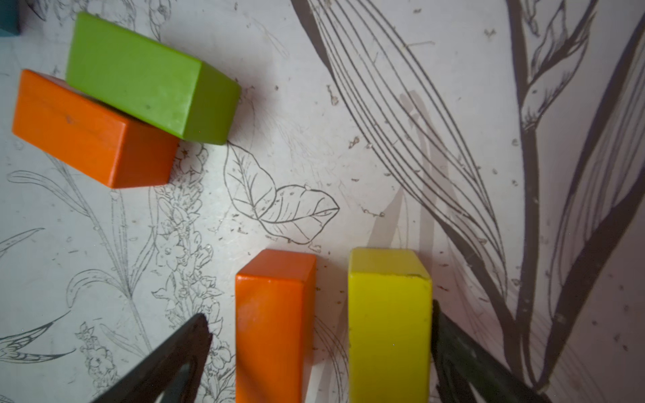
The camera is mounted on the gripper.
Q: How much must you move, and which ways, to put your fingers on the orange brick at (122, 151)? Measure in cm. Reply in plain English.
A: Reaching the orange brick at (122, 151) means the fingers travel 8.5 cm to the left, 6.1 cm up and 3.2 cm forward.
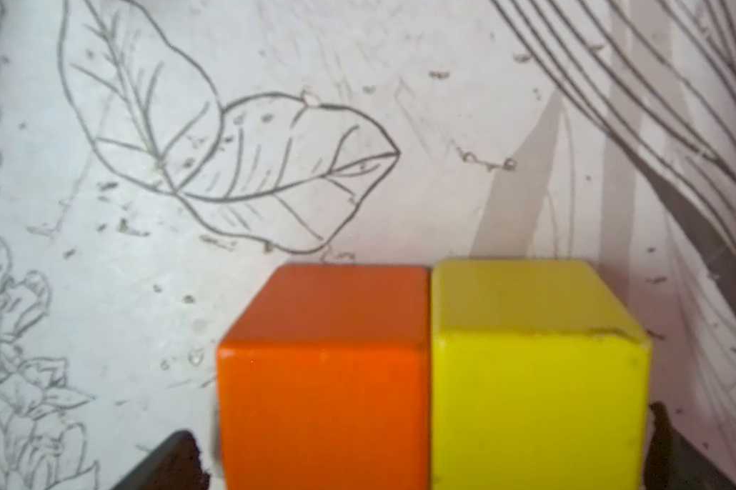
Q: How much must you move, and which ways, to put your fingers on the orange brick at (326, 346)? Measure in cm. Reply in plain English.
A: Reaching the orange brick at (326, 346) means the fingers travel 1.4 cm to the left, 4.0 cm up and 1.3 cm back.
